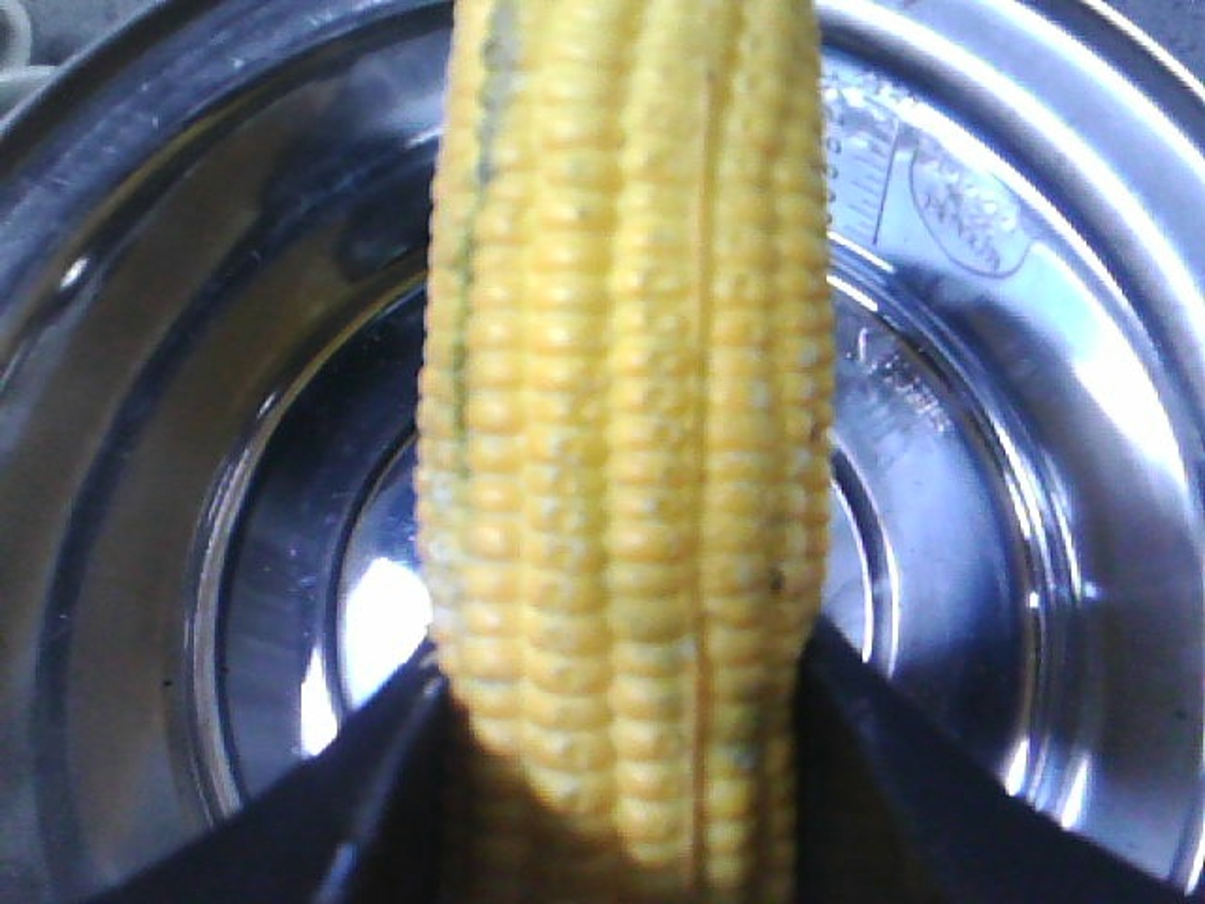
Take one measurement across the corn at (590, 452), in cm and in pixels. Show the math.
True span ~ 4.1 cm
Endpoints: (420, 452), (825, 452)
Span in pixels = 825 - 420 = 405 px
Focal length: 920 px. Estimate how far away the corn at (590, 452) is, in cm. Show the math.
Depth = focal length * true span / span in pixels = 920 * 4.1 / 405 = 9.3 cm
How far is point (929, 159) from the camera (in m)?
0.167
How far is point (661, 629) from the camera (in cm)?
8.6
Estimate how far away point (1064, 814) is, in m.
0.170
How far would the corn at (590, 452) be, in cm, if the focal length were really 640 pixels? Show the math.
Depth = focal length * true span / span in pixels = 640 * 4.1 / 405 = 6.5 cm
